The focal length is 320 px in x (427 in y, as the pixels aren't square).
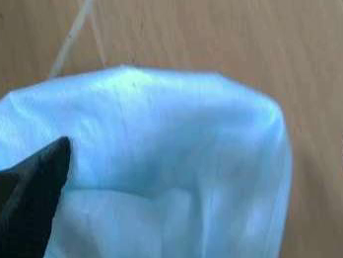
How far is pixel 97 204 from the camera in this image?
0.13 metres

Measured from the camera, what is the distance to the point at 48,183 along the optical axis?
0.349 feet

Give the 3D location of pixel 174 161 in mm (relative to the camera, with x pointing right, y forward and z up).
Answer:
(1, 142, -11)

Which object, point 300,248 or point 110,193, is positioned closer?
point 110,193

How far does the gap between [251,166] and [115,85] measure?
6.6 cm

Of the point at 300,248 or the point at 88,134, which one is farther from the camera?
the point at 300,248

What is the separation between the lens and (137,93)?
139 mm

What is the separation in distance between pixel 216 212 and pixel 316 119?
0.09 meters

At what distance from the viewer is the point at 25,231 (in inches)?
3.47

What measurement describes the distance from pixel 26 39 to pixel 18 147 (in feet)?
0.21

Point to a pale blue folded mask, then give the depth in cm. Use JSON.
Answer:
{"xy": [156, 190], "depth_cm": 14.1}

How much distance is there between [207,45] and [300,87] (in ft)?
0.19

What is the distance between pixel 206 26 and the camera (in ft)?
0.63

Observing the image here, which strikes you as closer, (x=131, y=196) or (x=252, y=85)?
(x=131, y=196)

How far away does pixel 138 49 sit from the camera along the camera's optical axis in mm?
184

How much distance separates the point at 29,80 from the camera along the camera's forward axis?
0.17 m

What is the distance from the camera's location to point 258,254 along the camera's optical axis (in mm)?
138

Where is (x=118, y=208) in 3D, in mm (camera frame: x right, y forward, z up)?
(-22, 133, -25)
